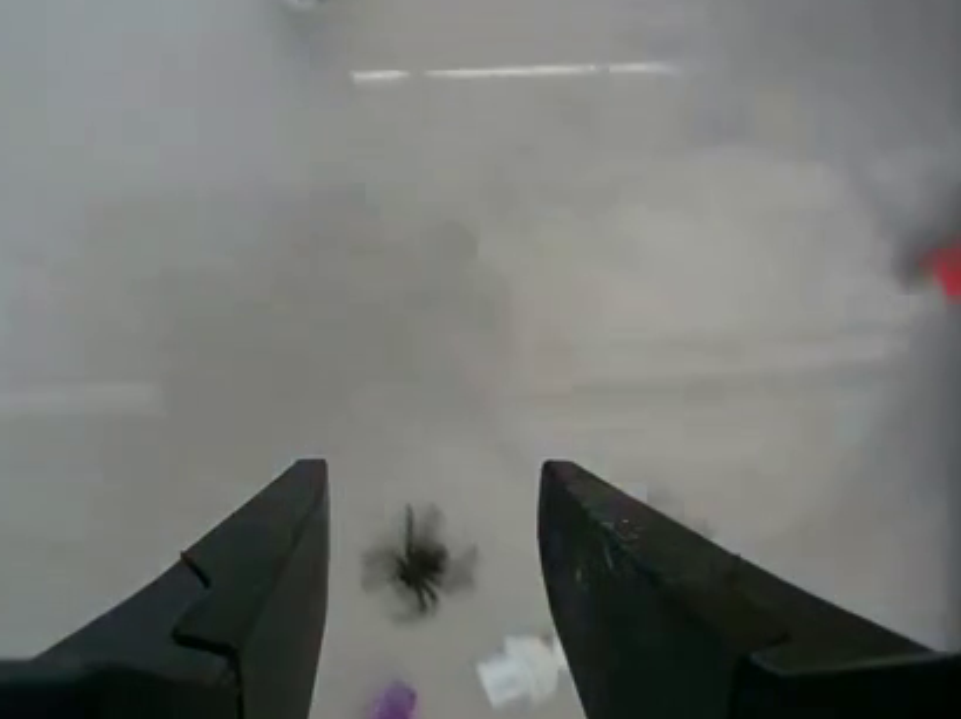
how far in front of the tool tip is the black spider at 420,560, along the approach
The black spider at 420,560 is 98mm ahead.
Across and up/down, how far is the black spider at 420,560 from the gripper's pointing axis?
Move 2mm to the right and 76mm down.
